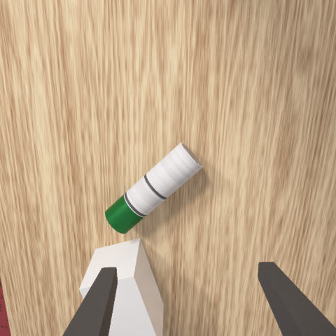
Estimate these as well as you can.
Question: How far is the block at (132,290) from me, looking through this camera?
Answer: About 0.184 metres

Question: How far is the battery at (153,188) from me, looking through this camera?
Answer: About 0.187 metres

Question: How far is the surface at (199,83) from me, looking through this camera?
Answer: About 0.188 metres

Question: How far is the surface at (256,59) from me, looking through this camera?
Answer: About 0.183 metres

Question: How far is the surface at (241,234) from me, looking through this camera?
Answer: About 0.221 metres

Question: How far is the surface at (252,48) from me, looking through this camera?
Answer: About 0.181 metres

